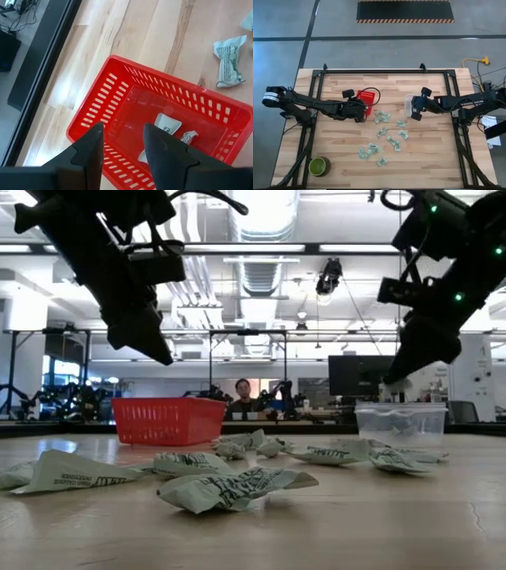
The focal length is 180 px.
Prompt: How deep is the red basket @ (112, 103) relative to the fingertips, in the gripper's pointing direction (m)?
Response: 0.122 meters

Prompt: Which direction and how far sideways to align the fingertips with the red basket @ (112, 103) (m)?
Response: Left by 0.005 meters

